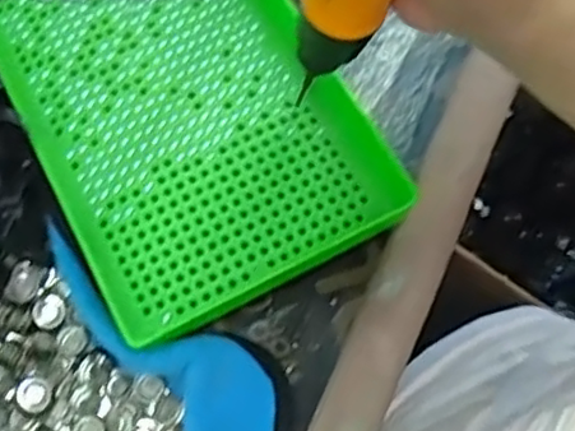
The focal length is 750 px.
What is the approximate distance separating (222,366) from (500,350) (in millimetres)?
201

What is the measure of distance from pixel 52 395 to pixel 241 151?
0.489ft

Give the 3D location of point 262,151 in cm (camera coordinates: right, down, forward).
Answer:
(-1.3, -3.3, 38.2)

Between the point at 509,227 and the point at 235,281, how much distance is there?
69.1cm

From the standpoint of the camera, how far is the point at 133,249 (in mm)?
363

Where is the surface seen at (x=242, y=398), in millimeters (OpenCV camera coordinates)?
(-21, 84, 350)

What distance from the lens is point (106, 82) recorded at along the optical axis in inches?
15.32

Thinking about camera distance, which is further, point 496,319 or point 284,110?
point 496,319

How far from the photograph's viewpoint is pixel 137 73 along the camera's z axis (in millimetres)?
392

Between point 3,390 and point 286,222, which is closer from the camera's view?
point 3,390

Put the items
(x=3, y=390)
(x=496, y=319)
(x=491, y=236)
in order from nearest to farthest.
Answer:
(x=3, y=390) → (x=496, y=319) → (x=491, y=236)

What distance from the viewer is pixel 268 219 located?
0.37m

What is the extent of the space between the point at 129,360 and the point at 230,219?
0.08 meters

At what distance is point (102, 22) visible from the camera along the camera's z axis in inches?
15.72

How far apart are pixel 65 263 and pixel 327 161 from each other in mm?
139

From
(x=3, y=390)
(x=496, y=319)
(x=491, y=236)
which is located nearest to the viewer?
(x=3, y=390)

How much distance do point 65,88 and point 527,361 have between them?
0.31 meters

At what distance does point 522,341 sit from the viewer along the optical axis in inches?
18.89

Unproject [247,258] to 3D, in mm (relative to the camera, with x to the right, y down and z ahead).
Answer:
(-19, 21, 365)

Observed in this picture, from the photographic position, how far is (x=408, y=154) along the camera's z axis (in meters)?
0.41

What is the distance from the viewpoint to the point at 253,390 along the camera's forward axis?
35.2 centimetres

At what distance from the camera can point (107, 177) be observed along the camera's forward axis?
0.37 metres

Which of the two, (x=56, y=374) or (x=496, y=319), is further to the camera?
(x=496, y=319)
